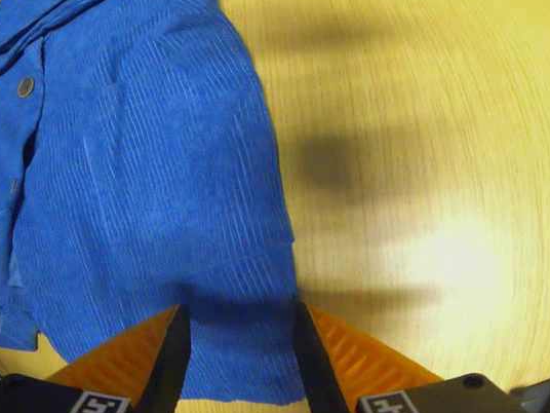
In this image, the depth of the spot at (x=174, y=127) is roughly 175 millimeters.
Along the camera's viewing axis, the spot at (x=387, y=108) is 157 millimeters out.
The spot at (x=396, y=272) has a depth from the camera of 152 millimeters.
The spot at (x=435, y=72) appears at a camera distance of 153 millimeters.
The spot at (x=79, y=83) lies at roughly 202 millimeters from the camera.
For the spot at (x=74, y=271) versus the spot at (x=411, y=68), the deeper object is the spot at (x=74, y=271).
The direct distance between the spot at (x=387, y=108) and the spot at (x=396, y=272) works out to 94 millimeters.
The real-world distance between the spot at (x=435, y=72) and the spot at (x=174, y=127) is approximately 153 millimeters.
